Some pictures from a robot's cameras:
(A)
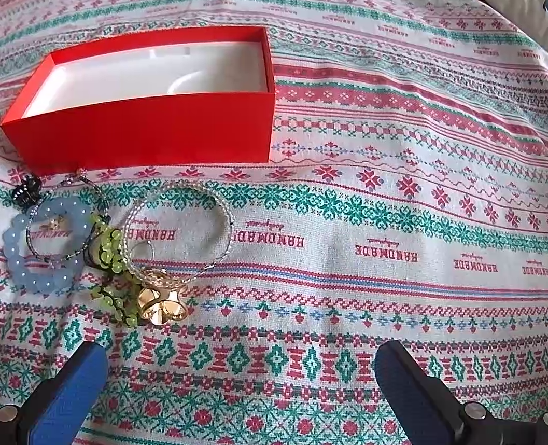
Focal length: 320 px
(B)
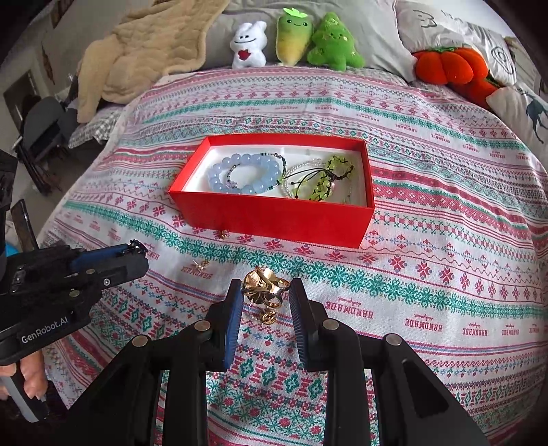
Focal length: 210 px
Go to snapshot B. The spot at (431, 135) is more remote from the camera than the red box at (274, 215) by 7.7 centimeters.
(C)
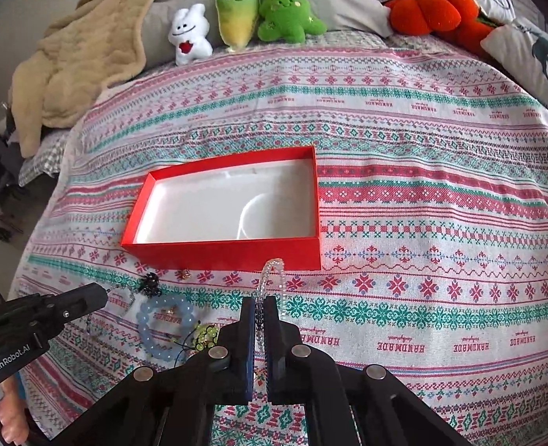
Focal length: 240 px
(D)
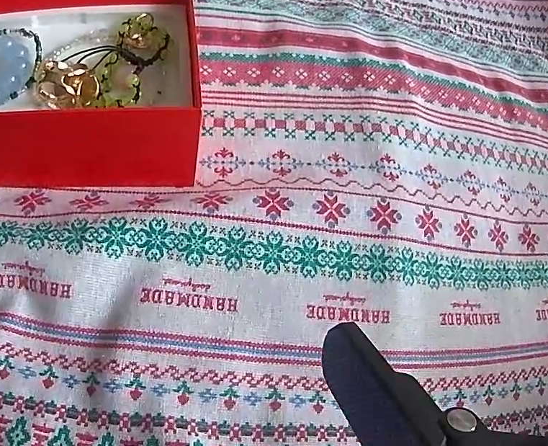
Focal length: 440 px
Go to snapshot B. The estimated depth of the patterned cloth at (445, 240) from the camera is 16.0 centimeters.
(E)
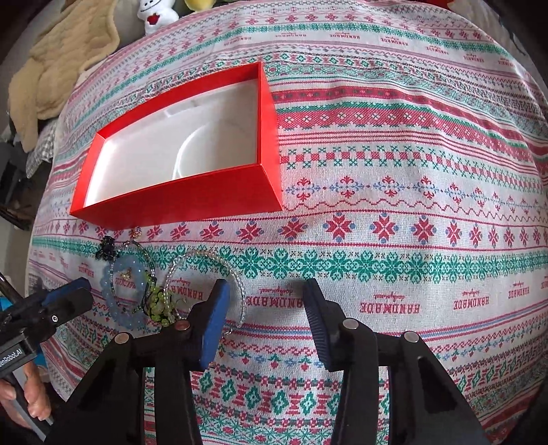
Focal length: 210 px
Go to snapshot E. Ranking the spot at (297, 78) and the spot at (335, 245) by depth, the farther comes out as the spot at (297, 78).
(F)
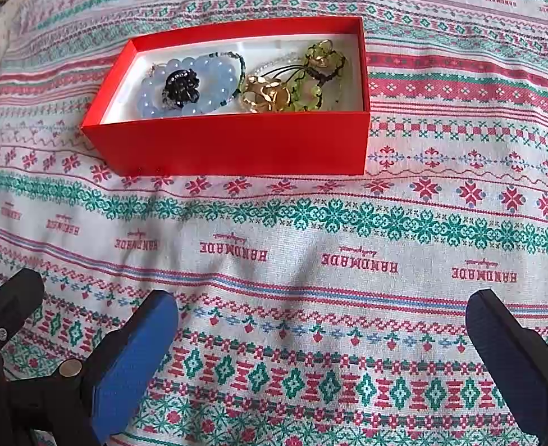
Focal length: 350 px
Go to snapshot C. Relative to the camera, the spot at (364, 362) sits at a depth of 15.1 centimeters.
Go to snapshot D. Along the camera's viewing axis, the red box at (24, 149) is 16.8 centimeters out.
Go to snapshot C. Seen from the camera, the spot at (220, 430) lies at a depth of 13.1 centimeters.
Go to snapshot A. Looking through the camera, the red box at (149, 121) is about 16.8 centimeters away.
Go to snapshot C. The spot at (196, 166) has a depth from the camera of 23.4 centimeters.
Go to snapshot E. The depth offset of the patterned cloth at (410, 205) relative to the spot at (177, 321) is 3.4 centimeters.
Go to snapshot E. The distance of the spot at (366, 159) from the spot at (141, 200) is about 15.3 centimeters.
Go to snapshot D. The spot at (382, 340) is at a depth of 19.2 centimeters.
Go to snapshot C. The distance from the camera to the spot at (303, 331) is 17.3 centimeters.
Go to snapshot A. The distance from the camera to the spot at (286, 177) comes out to 19.4 centimeters.
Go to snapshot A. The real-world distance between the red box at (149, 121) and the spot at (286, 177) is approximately 8.8 centimeters.
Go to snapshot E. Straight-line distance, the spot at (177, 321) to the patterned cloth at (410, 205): 14.7 centimeters.
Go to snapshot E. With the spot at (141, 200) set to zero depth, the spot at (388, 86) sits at 2.3 centimeters.
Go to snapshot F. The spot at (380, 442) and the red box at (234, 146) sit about 17.4 centimeters from each other.
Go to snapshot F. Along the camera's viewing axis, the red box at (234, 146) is 19.7 centimeters out.
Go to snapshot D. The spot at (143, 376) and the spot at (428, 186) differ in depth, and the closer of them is the spot at (143, 376).
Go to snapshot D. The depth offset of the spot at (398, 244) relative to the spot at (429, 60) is -7.4 centimeters.
